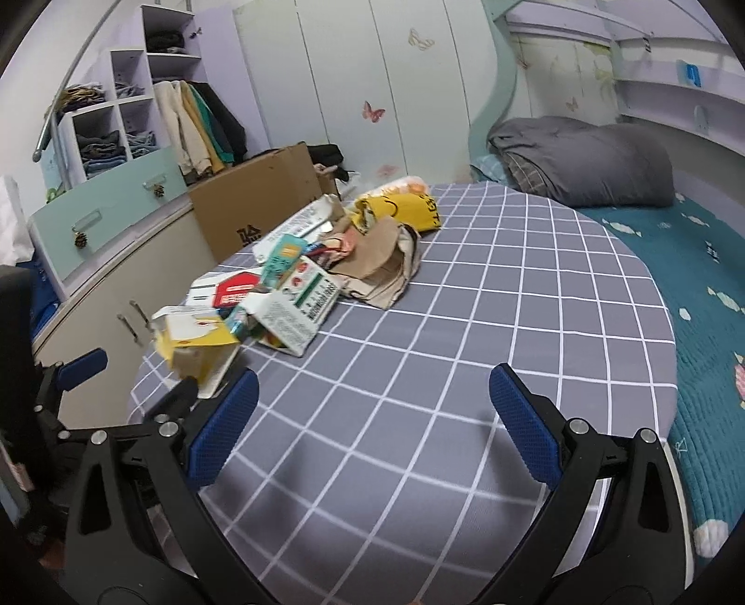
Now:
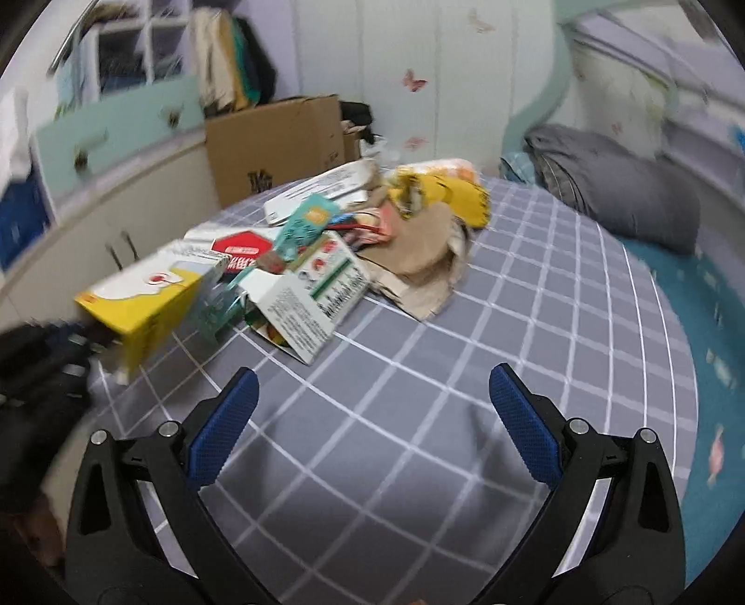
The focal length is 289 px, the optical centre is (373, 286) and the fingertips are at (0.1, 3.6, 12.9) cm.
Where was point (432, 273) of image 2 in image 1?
[391, 272]
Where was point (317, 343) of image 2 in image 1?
[305, 340]
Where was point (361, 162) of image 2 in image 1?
[323, 199]
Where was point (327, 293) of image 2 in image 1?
[307, 302]
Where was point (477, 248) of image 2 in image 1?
[430, 245]
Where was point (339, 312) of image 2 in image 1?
[319, 314]
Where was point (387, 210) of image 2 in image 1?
[351, 232]
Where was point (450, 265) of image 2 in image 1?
[402, 263]
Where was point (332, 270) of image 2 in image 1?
[308, 284]
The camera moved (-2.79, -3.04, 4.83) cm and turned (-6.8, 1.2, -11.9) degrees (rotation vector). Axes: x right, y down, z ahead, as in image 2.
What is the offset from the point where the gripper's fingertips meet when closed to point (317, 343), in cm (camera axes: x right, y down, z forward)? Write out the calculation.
Same point in image 1: (305, 340)
Lens distortion: small
Without the rotation = (305, 340) rotated by (6.8, -1.2, 11.9) degrees = (293, 290)
Shift in y = 290 - 343 = -53 px
Pixels from centre = 290 - 286 = 4 px
Depth = (focal length * move down - pixels from centre * move ahead) / shift = (289 * (-3.04) - 4 * 4.83) / (-53) = (-878.56 - 19.32) / (-53) = -897.88 / (-53) = 16.9 cm
Right of the camera = (x - centre x) * depth / focal length = (317 - 373) * 16.9 / 289 = -3.3 cm
Down from the camera = (y - centre y) * depth / focal length = (343 - 286) * 16.9 / 289 = 3.3 cm
From the fingertips = (right, down, depth) - fingertips = (-3.3, 3.3, 16.9) - (0.1, 3.6, 12.9) = (-3.4, -0.3, 4.0) cm
Would closing now pinch that exact spot? no
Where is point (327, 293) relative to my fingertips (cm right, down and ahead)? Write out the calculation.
Same point in image 1: (307, 302)
Lens distortion: small
Without the rotation = (307, 302) rotated by (6.8, -1.2, 11.9) degrees = (302, 253)
Shift in y = 253 - 293 = -40 px
Pixels from centre = 253 - 286 = -33 px
Depth = (focal length * move down - pixels from centre * move ahead) / shift = (289 * (-3.04) - (-33) * 4.83) / (-40) = (-878.56 - (-159.39)) / (-40) = -719.17 / (-40) = 18.0 cm
Right of the camera = (x - centre x) * depth / focal length = (327 - 373) * 18.0 / 289 = -2.9 cm
Down from the camera = (y - centre y) * depth / focal length = (293 - 286) * 18.0 / 289 = 0.4 cm
From the fingertips = (right, down, depth) - fingertips = (-2.9, 0.4, 18.0) - (0.1, 3.6, 12.9) = (-3.0, -3.2, 5.1) cm
Would closing now pinch that exact spot? no
